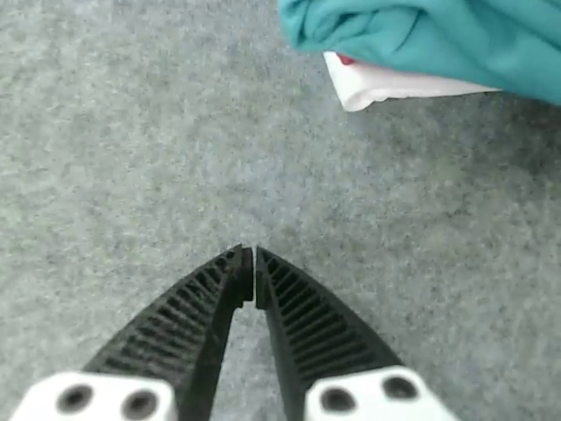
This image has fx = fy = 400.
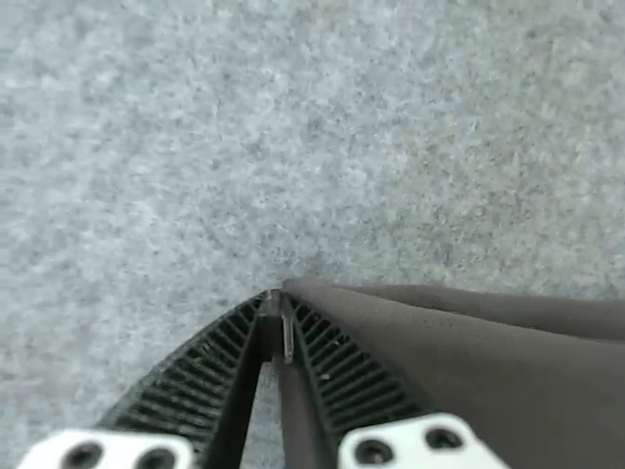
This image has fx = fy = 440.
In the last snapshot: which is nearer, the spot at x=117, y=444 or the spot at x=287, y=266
The spot at x=117, y=444
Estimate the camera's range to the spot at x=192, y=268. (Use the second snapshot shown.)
Approx. 4.8 inches
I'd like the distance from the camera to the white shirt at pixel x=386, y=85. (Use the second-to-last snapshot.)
Approx. 4.6 inches
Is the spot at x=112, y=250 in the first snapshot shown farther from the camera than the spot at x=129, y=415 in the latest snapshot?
Yes
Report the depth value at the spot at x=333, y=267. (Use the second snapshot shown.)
Approx. 4.9 inches
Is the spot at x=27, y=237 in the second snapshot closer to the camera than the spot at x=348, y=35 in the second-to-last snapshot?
No
